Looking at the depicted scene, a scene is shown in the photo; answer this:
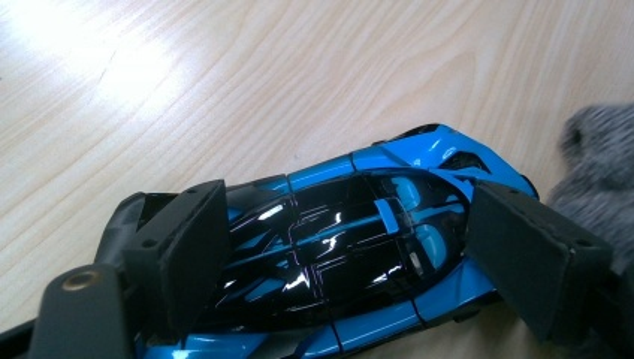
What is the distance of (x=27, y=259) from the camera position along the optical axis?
0.133 m

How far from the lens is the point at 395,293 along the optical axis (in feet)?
0.312

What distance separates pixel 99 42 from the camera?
0.194 meters

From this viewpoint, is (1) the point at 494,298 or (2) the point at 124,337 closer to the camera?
(2) the point at 124,337

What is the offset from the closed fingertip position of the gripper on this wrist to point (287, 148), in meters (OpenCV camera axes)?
(-0.023, -0.022, 0.040)

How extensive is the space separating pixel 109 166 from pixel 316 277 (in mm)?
120

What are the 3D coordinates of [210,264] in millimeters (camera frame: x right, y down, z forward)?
(-26, 20, 78)

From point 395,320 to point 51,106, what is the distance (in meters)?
0.199

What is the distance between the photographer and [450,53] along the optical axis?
178mm

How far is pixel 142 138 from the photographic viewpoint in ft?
0.523

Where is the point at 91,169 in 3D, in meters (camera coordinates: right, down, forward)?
(-0.106, -0.005, 0.152)

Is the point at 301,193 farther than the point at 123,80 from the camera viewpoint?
No

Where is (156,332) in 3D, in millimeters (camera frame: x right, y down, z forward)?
(-32, 30, 64)

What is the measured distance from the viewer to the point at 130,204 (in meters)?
0.092

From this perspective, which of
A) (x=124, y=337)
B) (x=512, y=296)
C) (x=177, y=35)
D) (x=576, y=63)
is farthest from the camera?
(x=177, y=35)

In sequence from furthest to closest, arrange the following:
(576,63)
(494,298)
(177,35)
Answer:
(177,35)
(576,63)
(494,298)

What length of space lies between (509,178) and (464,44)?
10.8cm

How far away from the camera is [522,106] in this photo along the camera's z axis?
0.159 meters

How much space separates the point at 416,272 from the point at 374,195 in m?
0.027

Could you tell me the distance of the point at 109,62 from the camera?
186 millimetres

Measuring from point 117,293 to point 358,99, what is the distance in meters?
0.137

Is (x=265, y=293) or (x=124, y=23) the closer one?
(x=265, y=293)

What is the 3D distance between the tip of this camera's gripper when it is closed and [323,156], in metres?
0.042

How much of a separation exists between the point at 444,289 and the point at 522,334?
42 millimetres

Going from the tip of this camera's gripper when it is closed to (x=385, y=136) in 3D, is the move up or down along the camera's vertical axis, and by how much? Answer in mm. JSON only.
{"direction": "up", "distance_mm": 28}

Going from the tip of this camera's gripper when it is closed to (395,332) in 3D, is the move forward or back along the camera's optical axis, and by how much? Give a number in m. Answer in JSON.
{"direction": "back", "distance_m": 0.019}

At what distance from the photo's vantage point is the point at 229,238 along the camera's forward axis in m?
0.095
